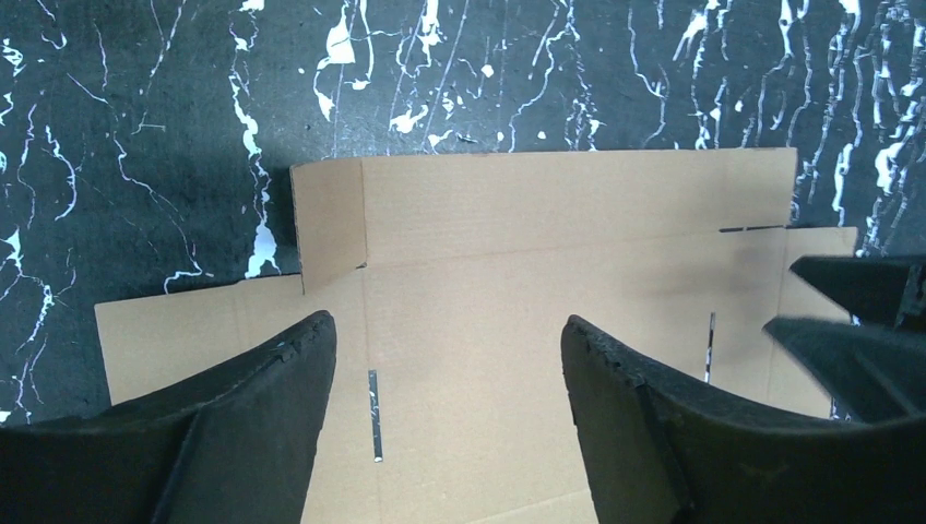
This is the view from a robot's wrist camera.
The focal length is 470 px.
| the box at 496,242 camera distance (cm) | 28.0 |
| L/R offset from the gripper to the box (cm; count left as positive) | -2.7 |
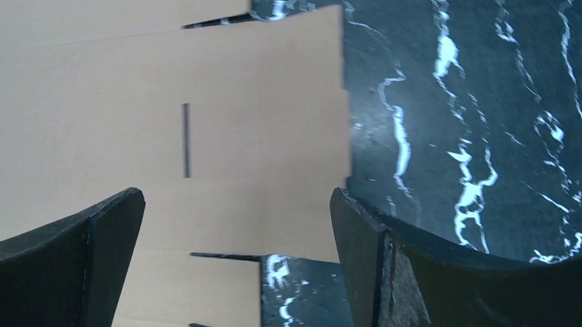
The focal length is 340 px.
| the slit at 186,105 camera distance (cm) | 27.3 |
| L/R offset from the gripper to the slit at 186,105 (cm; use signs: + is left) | 4.4 |
